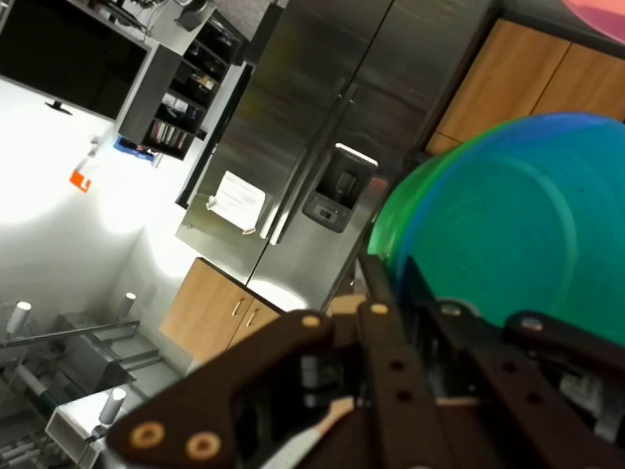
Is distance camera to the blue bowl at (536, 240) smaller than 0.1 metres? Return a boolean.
False
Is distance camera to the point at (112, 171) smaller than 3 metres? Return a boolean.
False
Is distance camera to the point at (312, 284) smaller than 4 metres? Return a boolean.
True
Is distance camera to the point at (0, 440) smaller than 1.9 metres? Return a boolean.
False
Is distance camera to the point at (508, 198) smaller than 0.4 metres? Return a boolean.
True
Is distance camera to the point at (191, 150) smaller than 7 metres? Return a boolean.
True
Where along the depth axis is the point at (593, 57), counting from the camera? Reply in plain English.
Its depth is about 2.13 metres.
